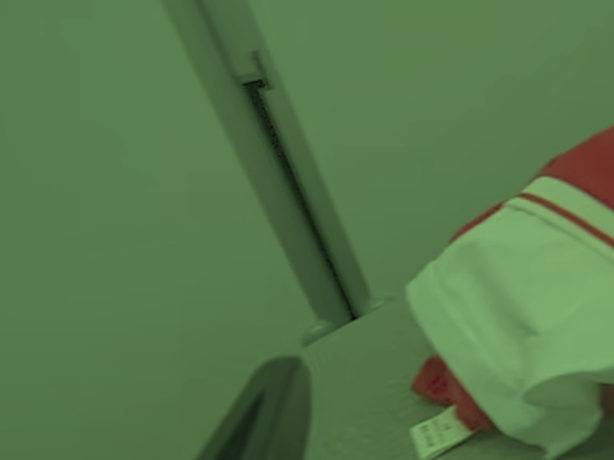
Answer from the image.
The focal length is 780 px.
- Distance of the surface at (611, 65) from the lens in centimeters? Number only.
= 77.2
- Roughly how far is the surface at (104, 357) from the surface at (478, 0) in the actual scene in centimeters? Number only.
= 47.6
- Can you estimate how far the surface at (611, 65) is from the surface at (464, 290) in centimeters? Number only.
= 57.1
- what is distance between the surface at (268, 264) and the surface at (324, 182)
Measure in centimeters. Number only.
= 9.5
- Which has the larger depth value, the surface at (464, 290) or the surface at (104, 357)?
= surface at (104, 357)
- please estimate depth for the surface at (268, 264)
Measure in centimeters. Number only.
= 76.6
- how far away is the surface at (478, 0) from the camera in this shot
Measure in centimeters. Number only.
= 73.5
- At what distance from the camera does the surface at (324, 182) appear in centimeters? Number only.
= 75.2
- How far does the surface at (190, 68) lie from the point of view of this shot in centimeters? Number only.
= 71.4
